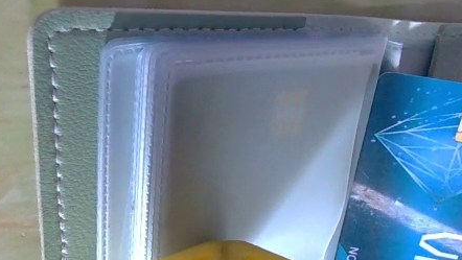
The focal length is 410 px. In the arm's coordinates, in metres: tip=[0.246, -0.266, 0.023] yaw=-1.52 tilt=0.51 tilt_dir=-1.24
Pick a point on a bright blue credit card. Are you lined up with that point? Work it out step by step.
Bright blue credit card: pixel (455, 180)
Where the gripper would land: (224, 237)
Gap right in the picture ~ 0.064 m
Gap up in the picture ~ 0.005 m
Picture right, in the arm's axes = (cos(yaw), sin(yaw)) = (cos(-1.52), sin(-1.52)) = (0.051, -0.999)
Picture up, in the arm's axes = (-sin(yaw), cos(yaw)) = (0.999, 0.051)
Move = gap right * picture right + gap up * picture up = 0.064 * (0.051, -0.999) + 0.005 * (0.999, 0.051) = (0.008, -0.064) m
Goal = tip + move = (0.246, -0.266) + (0.008, -0.064) = (0.254, -0.330) m
Length of the move = sqrt(0.008**2 + (-0.064)**2) = 0.064 m
Lined up (within 0.02 m)? 0.064 >= 0.02, so no
